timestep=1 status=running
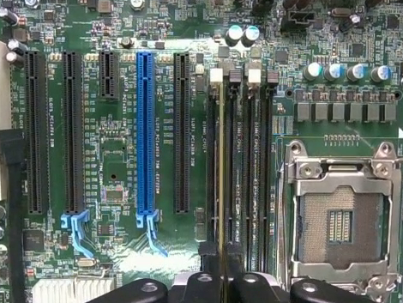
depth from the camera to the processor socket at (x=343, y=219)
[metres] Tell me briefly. Close to 0.203 metres.
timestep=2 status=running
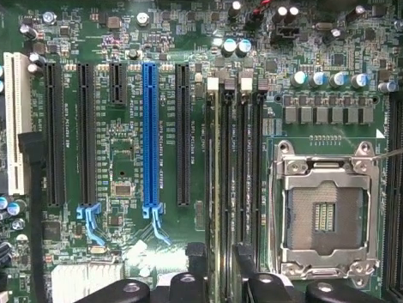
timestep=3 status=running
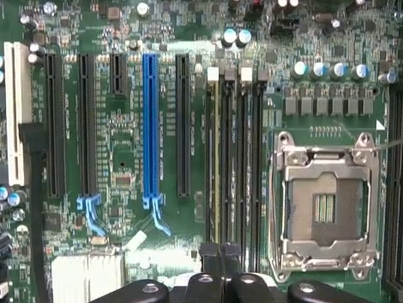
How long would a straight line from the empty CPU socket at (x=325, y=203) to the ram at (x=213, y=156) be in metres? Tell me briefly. ~0.082 metres
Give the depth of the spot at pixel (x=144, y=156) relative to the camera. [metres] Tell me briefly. The camera is 0.217 metres from the spot at pixel (x=144, y=156).
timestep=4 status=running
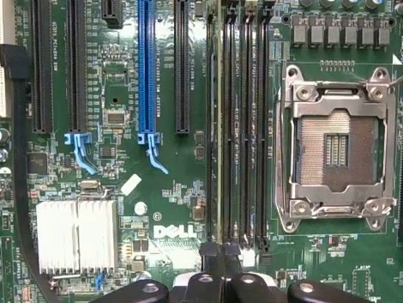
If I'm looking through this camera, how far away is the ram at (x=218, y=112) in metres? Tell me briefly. 0.204 metres from the camera.
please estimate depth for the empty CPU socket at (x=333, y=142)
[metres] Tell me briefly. Somewhere near 0.209 metres.
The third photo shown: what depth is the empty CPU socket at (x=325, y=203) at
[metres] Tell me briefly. 0.228 metres from the camera.
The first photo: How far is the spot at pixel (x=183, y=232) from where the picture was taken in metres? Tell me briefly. Maybe 0.202 metres.
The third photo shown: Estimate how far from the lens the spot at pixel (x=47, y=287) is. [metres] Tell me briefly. 0.226 metres, roughly.
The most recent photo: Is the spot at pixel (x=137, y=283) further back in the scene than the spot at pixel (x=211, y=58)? no
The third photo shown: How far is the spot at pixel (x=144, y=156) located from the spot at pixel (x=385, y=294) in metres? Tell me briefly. The distance is about 0.196 metres.
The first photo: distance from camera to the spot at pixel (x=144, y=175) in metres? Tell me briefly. Estimated at 0.190 metres.
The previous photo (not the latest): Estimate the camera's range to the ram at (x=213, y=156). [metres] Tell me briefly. Looks like 0.224 metres.
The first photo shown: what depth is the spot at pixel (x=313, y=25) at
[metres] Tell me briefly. Roughly 0.198 metres.
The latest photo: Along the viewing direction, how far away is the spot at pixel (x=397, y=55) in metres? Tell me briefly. The camera is 0.209 metres from the spot at pixel (x=397, y=55).
